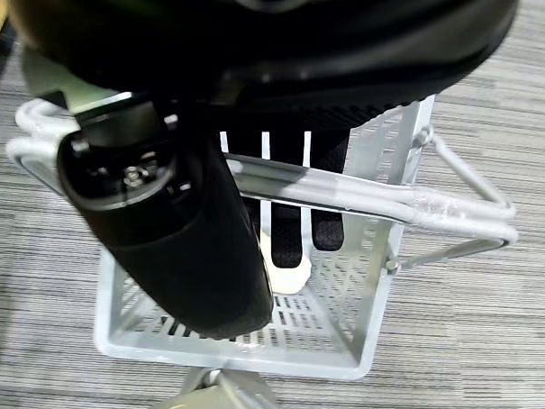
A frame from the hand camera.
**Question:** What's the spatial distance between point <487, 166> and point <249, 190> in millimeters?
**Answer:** ~912mm

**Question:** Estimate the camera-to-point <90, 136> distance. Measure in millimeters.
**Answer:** ~54mm

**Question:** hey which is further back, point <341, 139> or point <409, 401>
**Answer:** point <409, 401>

